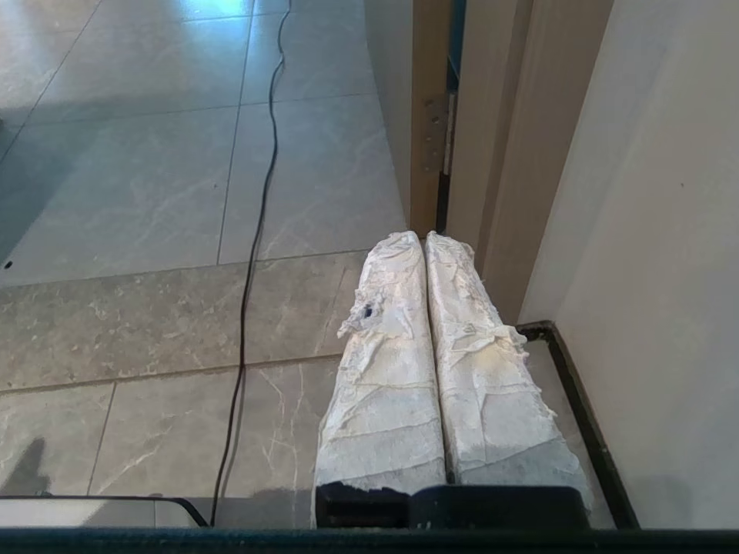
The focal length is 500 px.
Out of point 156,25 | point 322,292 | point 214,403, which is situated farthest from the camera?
point 156,25

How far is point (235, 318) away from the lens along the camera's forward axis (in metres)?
0.946

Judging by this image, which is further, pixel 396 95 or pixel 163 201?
pixel 163 201

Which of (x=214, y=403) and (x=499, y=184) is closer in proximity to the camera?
(x=499, y=184)

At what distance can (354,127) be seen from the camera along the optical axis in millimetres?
1340

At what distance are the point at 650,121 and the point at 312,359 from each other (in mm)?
623

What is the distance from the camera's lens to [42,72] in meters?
1.599

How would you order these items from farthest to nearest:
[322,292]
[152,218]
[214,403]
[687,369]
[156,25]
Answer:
[156,25] > [152,218] > [322,292] > [214,403] > [687,369]

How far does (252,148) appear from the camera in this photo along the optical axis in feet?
4.239

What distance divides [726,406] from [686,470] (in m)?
0.123

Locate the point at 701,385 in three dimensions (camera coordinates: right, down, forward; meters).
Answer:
(0.367, 0.120, 0.539)

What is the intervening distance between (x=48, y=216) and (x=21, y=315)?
0.287m

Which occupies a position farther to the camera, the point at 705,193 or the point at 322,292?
the point at 322,292

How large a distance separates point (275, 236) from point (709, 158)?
0.807m

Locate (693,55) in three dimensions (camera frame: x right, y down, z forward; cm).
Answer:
(32.2, -22.0, 48.5)

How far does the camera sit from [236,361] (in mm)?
885

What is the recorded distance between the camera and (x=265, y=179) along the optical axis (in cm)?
121.0

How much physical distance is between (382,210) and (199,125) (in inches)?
24.22

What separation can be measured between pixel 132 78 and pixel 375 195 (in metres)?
0.954

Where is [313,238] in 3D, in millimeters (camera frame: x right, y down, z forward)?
(-121, -84, 1074)

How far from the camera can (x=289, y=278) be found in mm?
1004

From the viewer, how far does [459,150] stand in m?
0.764

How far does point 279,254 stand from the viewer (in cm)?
104.6
